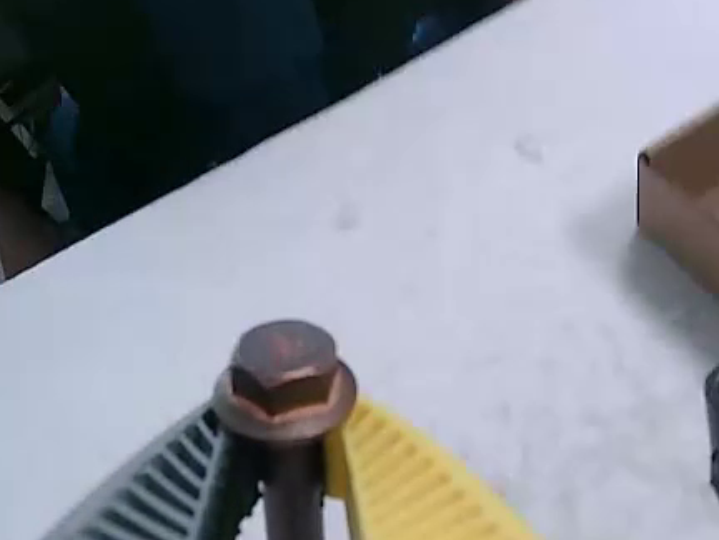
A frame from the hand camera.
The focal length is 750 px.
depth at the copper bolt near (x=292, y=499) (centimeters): 12
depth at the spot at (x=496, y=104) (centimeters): 45
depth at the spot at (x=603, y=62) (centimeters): 44
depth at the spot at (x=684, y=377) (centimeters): 32
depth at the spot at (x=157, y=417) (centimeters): 38
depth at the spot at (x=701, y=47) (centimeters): 43
